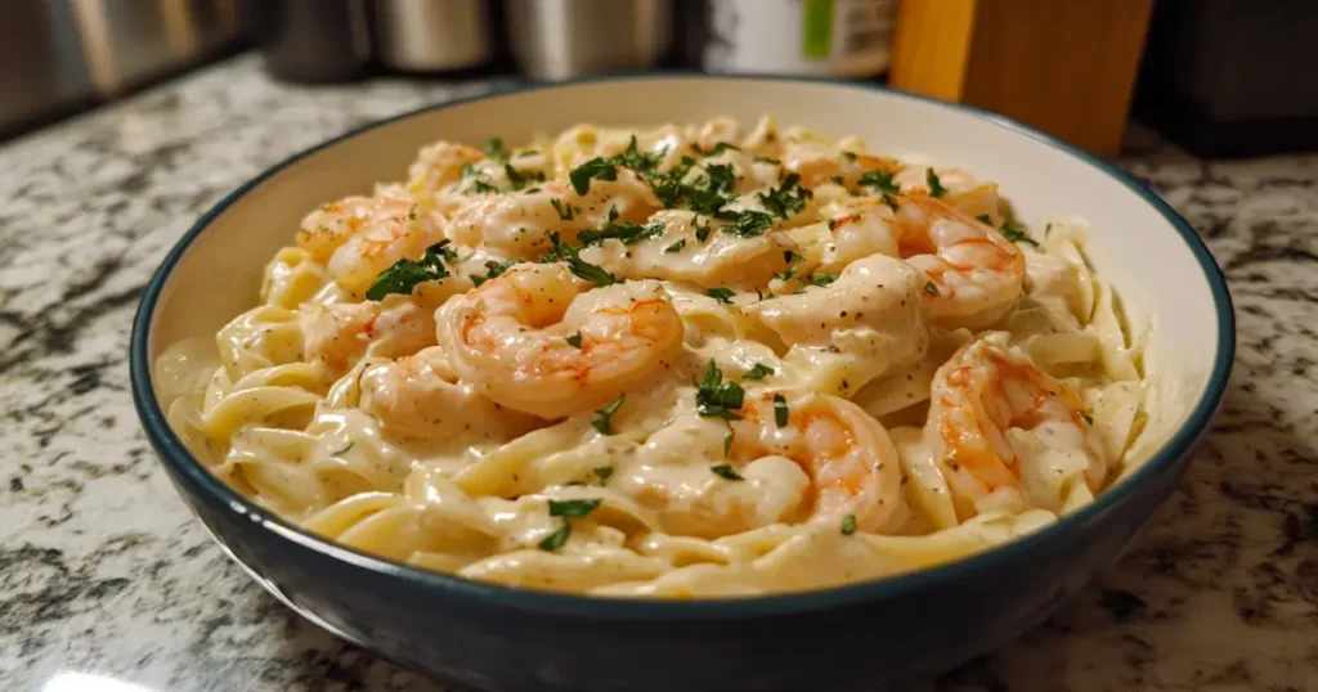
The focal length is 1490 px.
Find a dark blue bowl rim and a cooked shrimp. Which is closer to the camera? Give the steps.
Dark blue bowl rim: at (682, 609), depth ≈ 24.6 cm
Cooked shrimp: at (539, 335), depth ≈ 31.2 cm
Compare the depths: 24.6 < 31.2
Answer: dark blue bowl rim
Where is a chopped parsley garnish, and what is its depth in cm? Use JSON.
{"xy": [412, 273], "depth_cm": 34.9}
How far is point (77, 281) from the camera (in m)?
0.477
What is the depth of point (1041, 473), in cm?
30.8
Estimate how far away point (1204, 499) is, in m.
0.343
